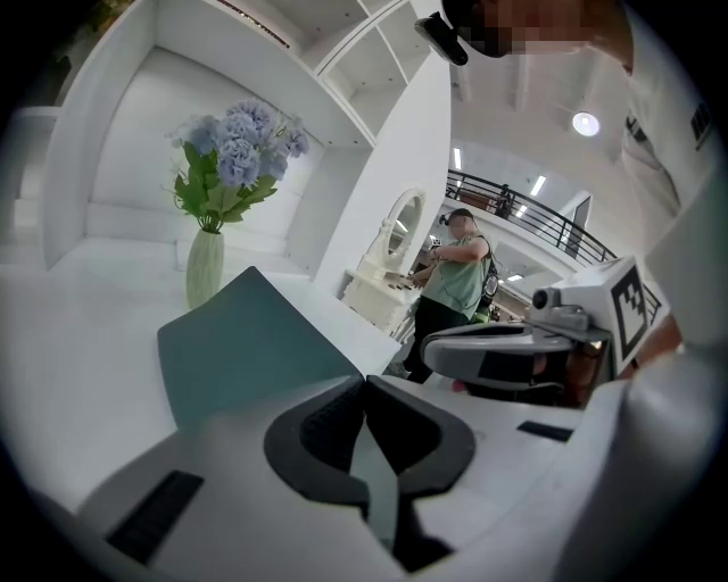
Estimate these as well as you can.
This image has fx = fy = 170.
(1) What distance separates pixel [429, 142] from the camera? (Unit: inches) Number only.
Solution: 43
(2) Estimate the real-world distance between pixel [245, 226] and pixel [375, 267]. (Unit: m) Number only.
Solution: 0.85
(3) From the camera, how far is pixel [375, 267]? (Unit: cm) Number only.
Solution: 120
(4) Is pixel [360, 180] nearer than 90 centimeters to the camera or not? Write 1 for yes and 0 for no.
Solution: 1
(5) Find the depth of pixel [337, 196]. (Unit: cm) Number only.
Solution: 54
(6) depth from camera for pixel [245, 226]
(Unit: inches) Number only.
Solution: 20
